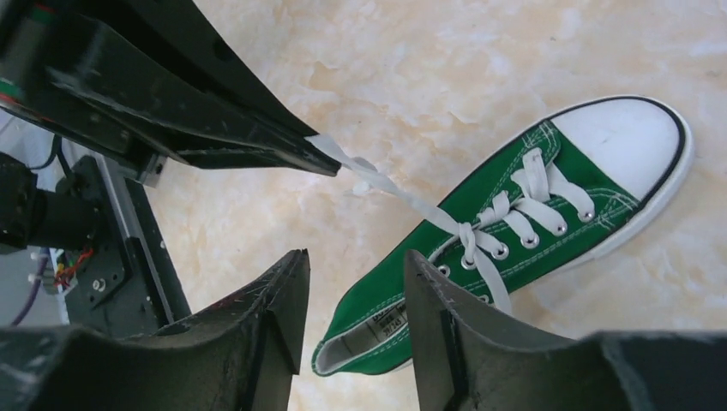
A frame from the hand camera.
Q1. Which vertical rule-of-thirds line is the green shoe nearer to: left or right?
A1. Right.

Q2. Using clock directions with 12 straight ahead, is the green shoe nearer 3 o'clock or 9 o'clock for someone behind the camera facing the same way?
A2. 3 o'clock.

Q3. If the white toe cap at (621,130) were moved across to the opposite side of the gripper, which way would it go in the image, left or right?
A3. Left.

